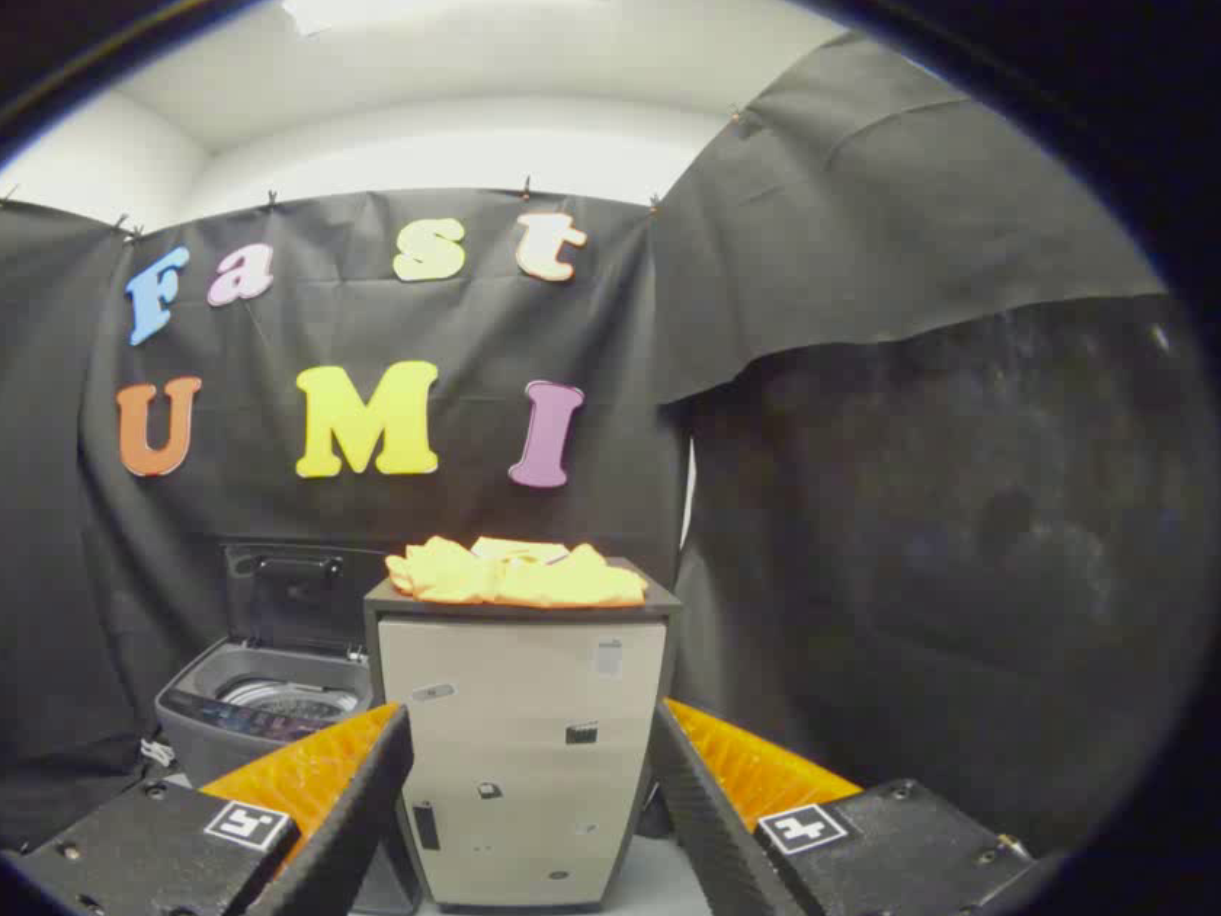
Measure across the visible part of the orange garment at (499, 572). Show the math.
Actual span: about 32.9 cm
Edge pixels: (388, 567), (645, 580)
Span in pixels = sqrt((645 - 388)^2 + (580 - 567)^2) = 257 px
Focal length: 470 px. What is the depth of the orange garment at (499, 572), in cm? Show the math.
Depth = focal length * actual span / span in pixels = 470 * 32.9 / 257 = 60.2 cm
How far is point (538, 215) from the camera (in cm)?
102.0
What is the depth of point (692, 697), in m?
1.03
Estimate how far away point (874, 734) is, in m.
0.51
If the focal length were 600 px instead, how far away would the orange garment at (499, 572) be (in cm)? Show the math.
Depth = focal length * actual span / span in pixels = 600 * 32.9 / 257 = 76.8 cm
